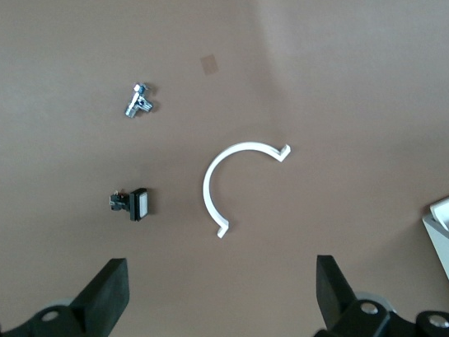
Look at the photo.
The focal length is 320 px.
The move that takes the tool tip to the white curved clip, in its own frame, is 4 cm right, 2 cm up and 38 cm forward.
